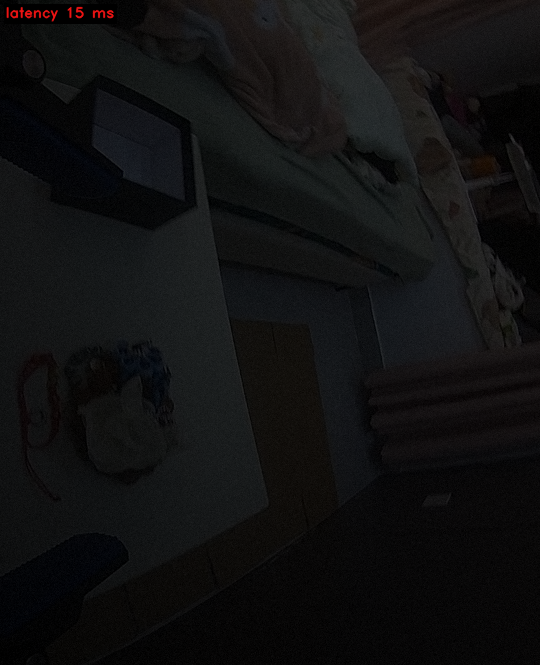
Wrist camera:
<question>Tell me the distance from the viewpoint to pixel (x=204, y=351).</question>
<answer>Roughly 0.41 meters</answer>
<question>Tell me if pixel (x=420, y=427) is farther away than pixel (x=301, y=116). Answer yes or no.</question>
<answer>Yes</answer>
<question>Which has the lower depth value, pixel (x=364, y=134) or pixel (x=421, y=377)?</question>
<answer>Pixel (x=364, y=134)</answer>
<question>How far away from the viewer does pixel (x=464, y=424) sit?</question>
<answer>Roughly 1.54 meters</answer>
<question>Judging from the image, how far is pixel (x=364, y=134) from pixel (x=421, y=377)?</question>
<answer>Roughly 1.02 meters</answer>
